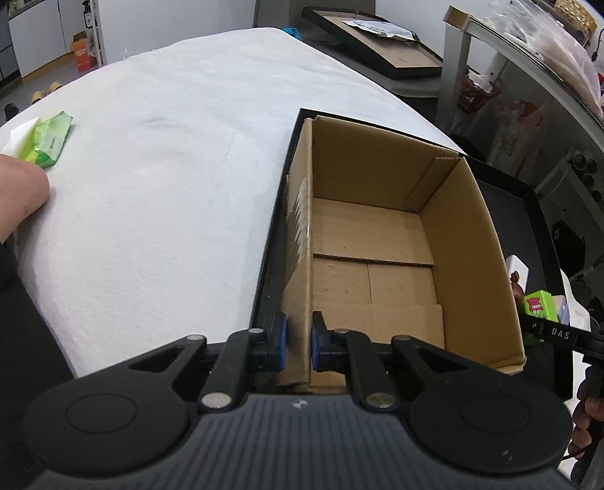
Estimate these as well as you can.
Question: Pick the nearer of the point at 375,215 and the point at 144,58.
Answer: The point at 375,215.

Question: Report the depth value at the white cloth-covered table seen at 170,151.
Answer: 308mm.

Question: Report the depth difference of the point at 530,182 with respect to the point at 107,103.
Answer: 219mm.

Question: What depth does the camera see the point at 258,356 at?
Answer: 95mm.

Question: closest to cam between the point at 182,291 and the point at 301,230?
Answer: The point at 301,230.

